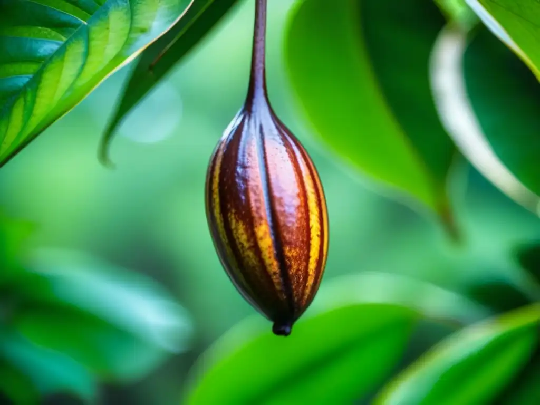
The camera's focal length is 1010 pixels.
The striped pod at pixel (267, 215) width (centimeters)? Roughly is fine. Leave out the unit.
8
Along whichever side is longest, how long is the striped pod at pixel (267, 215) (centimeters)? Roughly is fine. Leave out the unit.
15
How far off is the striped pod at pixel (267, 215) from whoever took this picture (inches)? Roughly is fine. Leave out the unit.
25
